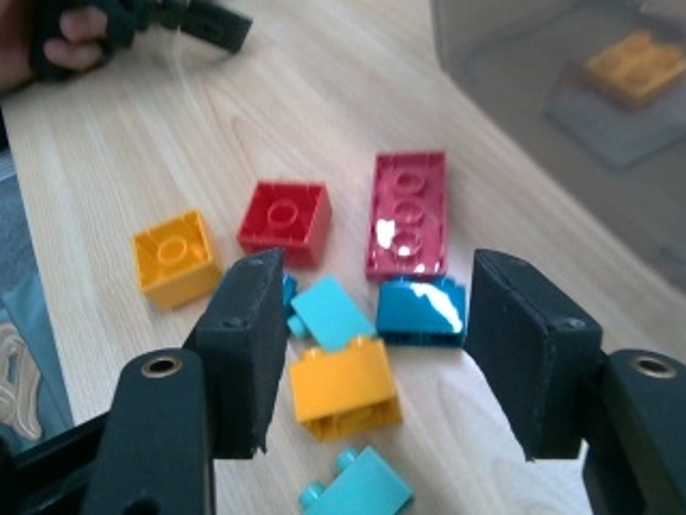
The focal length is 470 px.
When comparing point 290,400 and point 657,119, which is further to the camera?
point 290,400

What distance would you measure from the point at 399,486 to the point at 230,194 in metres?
0.158

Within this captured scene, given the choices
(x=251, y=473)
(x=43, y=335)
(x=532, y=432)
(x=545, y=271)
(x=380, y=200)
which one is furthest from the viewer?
(x=43, y=335)

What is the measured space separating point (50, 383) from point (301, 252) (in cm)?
17.5

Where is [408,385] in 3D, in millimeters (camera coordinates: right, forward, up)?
(24, 170, -46)

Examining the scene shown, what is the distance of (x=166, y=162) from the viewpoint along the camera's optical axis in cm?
25.8

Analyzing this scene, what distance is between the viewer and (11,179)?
4.294 ft

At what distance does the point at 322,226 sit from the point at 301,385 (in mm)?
76

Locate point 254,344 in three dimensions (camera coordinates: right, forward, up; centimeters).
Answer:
(-1.4, 7.4, -1.4)

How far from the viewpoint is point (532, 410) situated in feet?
0.247

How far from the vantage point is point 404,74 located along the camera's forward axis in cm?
26.3

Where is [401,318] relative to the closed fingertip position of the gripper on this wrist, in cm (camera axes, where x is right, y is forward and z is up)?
(1.3, 5.5, -1.5)

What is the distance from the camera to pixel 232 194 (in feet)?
0.774

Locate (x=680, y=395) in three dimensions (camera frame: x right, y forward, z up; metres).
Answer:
(0.045, 0.061, -0.018)

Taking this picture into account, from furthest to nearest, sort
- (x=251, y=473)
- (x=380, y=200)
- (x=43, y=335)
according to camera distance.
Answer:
(x=43, y=335) → (x=380, y=200) → (x=251, y=473)

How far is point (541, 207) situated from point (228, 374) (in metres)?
0.169

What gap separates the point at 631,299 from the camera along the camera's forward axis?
173 mm

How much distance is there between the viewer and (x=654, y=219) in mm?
170

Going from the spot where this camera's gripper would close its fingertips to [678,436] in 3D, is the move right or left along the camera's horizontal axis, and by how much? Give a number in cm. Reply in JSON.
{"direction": "right", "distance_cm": 3.2}

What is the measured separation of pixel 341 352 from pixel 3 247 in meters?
1.328

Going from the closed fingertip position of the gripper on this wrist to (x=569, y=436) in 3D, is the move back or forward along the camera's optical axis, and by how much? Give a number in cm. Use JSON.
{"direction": "back", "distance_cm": 3.7}

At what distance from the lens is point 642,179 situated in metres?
0.162

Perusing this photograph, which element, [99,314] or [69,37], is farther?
[69,37]

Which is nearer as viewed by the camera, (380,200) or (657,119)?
(657,119)

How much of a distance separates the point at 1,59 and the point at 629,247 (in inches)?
14.66

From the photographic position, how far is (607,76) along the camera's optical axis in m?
0.150

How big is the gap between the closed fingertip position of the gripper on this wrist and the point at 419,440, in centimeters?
7.6
